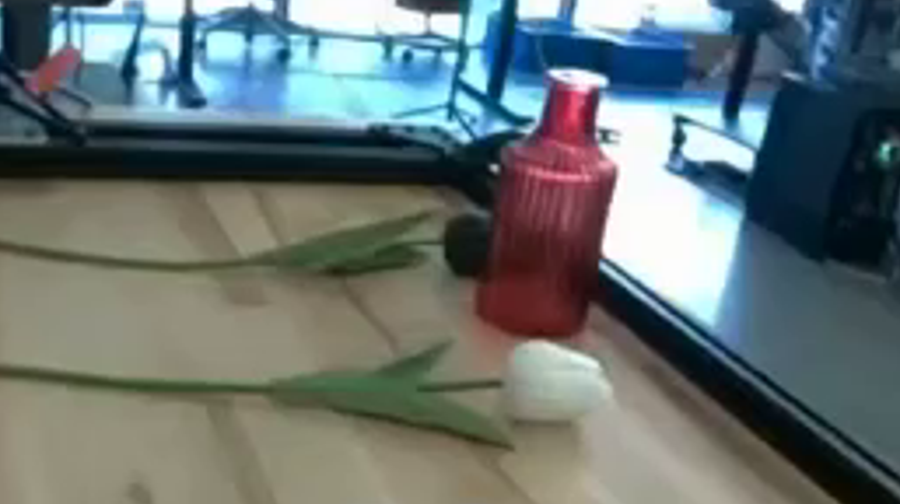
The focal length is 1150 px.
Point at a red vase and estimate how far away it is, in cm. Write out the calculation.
Location: (562, 176)
Opposite edges: (499, 193), (606, 213)
Size in the image = sqrt((606 - 499)**2 + (213 - 193)**2) = 109 px
Actual size ~ 5.2 cm
Distance = focal length * actual size / size in the image = 1150 * 5.2 / 109 = 54.9 cm
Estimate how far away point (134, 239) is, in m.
0.632
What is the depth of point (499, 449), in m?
0.469
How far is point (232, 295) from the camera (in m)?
0.582
